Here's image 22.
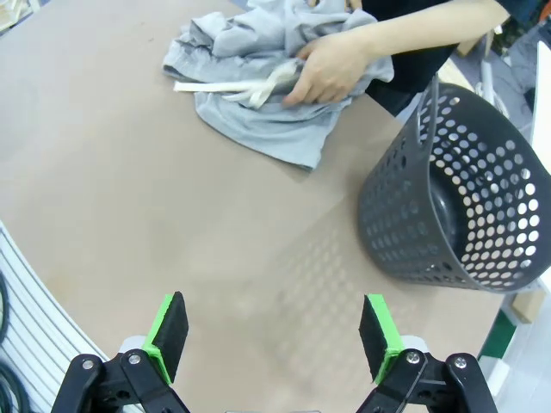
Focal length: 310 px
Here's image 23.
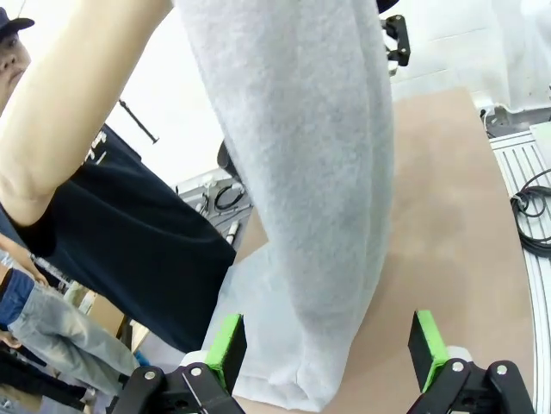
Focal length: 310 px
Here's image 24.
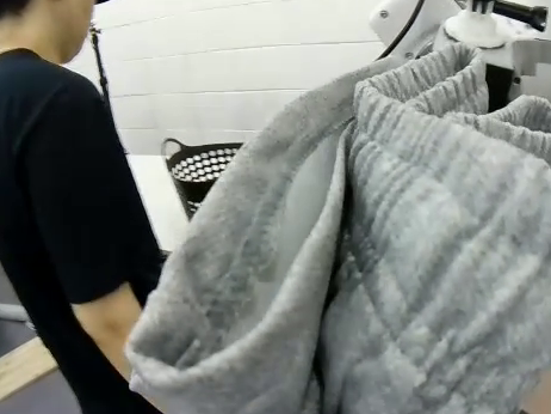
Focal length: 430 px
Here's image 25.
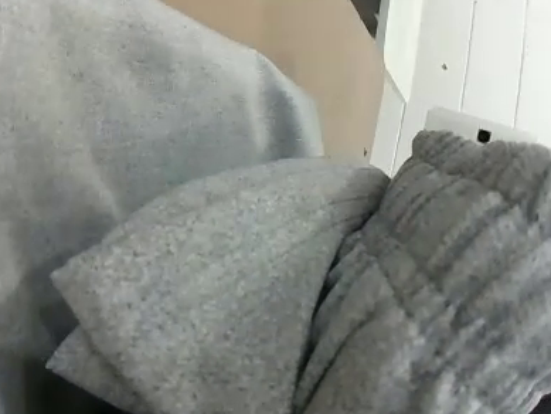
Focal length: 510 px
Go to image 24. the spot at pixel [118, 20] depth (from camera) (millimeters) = 1919
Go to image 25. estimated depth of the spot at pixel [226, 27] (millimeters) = 235
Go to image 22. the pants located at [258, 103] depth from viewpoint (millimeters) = 461
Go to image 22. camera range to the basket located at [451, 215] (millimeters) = 455
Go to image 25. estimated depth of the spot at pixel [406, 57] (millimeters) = 1029
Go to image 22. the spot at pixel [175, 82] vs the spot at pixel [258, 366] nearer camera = spot at pixel [258, 366]
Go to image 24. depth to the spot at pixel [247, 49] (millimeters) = 1764
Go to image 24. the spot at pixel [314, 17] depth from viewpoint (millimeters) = 1600
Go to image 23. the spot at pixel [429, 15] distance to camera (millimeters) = 1246
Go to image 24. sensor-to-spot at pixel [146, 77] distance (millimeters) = 2017
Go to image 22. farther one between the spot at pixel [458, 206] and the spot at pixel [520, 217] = spot at pixel [458, 206]
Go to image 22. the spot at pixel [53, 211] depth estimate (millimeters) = 377
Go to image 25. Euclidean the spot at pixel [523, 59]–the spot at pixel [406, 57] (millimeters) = 763
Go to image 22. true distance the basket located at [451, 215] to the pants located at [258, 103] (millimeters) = 357
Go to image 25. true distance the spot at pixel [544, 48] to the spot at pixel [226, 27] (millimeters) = 1629
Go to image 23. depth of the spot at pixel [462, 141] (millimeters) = 567
